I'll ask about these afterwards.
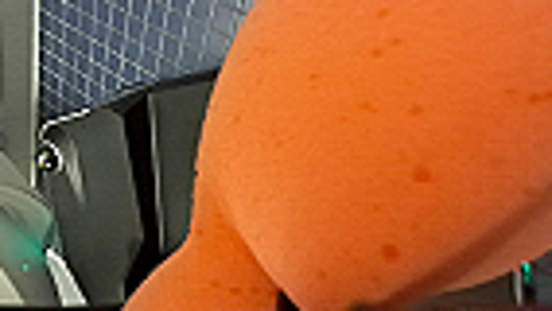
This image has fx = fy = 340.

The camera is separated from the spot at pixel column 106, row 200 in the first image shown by 0.496 metres.
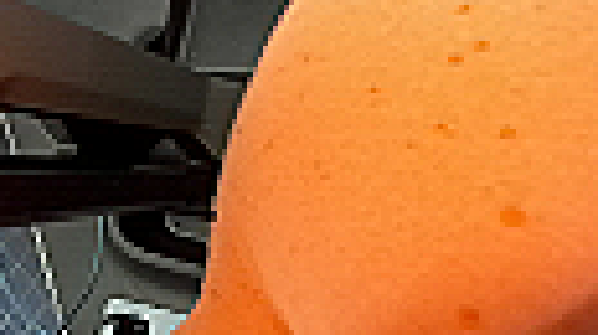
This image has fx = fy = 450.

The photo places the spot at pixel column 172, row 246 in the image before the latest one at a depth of 0.488 metres.
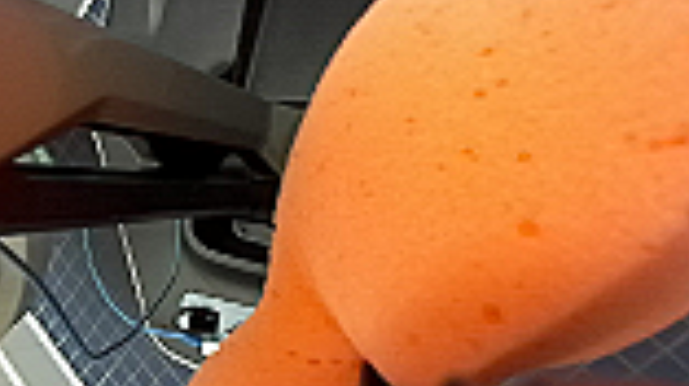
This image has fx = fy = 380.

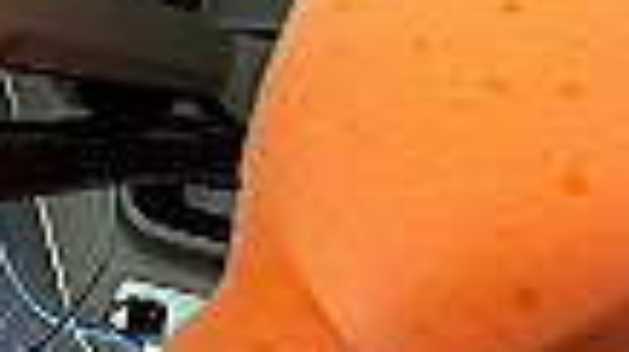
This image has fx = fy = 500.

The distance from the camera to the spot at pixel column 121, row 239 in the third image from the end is 0.414 metres.
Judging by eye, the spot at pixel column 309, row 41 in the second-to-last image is 0.469 metres from the camera.
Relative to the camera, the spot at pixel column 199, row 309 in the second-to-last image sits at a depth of 0.432 metres.
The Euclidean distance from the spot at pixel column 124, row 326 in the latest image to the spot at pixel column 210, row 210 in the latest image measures 0.122 metres.
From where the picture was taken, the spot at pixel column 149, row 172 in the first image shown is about 0.481 metres away.
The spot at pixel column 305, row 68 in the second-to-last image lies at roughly 0.463 metres from the camera.
